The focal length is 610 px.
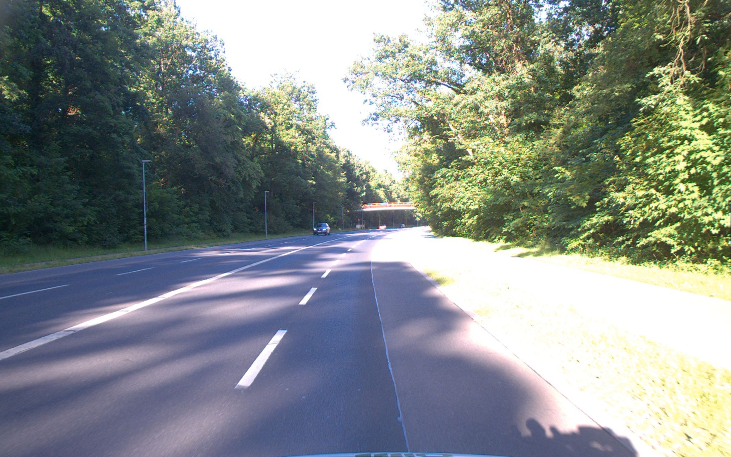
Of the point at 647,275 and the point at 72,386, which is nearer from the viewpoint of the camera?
the point at 72,386

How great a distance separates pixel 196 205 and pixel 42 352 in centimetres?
5079

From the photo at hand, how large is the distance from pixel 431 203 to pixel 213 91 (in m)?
24.9

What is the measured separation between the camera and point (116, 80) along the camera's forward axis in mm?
38373

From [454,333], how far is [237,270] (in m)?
12.4

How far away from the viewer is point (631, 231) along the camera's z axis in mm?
21000

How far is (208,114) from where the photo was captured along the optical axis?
174 ft

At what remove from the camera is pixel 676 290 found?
1352 centimetres

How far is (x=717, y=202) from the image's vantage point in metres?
14.3

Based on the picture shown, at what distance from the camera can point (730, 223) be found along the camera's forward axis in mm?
16331

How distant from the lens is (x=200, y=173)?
182 ft

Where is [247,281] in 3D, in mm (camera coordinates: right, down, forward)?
(-3331, 1458, 16501)

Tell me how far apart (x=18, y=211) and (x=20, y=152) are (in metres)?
7.59

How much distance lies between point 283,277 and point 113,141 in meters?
22.0

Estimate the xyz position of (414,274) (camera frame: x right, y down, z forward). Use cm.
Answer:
(136, 152, 1970)

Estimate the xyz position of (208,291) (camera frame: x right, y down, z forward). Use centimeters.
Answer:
(-371, 144, 1395)

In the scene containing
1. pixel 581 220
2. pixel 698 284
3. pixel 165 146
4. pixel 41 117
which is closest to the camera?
pixel 698 284

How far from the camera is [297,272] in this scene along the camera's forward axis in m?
19.8

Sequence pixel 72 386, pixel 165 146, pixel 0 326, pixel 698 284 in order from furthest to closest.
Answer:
pixel 165 146, pixel 698 284, pixel 0 326, pixel 72 386

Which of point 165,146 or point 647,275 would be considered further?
point 165,146

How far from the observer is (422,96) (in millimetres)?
41466

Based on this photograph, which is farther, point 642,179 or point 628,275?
point 642,179

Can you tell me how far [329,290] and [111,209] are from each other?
26.2m
